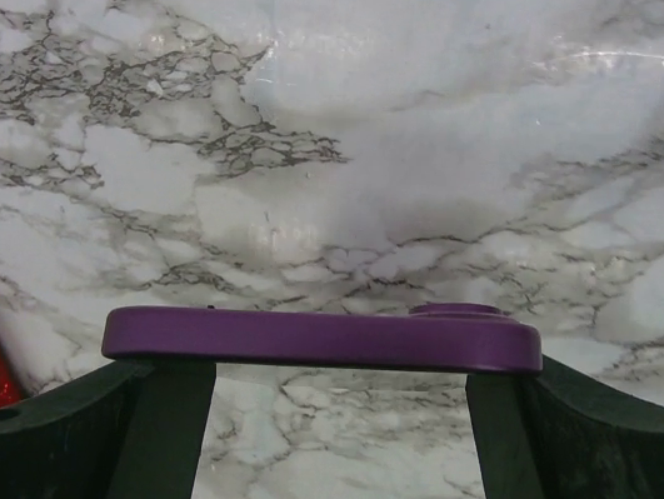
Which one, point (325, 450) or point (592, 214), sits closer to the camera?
point (592, 214)

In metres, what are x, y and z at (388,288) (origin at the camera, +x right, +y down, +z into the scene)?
(0.028, 0.019, 0.240)

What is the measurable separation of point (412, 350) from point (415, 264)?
5.87 inches

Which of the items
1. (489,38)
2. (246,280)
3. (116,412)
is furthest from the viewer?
(246,280)

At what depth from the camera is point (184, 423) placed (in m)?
0.116

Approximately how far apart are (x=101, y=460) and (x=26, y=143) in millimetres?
219

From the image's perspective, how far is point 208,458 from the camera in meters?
0.306

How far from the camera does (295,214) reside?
0.235 metres

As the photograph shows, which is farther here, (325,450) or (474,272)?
(325,450)

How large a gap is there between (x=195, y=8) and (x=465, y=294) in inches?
6.89

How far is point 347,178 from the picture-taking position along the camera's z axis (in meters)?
0.224

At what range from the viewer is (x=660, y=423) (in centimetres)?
6.0

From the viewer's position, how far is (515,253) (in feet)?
0.728

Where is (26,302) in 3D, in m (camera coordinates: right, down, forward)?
(-0.172, 0.030, 0.285)

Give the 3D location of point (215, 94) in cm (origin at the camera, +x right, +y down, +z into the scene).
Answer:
(-5.1, -6.9, 22.1)

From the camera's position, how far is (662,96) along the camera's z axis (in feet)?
0.614

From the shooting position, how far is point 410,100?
0.206 m

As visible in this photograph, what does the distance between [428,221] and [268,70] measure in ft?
0.318

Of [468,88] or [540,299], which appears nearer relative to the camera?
[468,88]

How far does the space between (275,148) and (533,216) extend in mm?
120

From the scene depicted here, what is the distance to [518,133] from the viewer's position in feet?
0.665

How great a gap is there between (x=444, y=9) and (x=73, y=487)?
0.194 metres

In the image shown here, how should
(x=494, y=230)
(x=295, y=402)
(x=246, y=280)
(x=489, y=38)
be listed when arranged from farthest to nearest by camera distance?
(x=295, y=402) > (x=246, y=280) > (x=494, y=230) > (x=489, y=38)
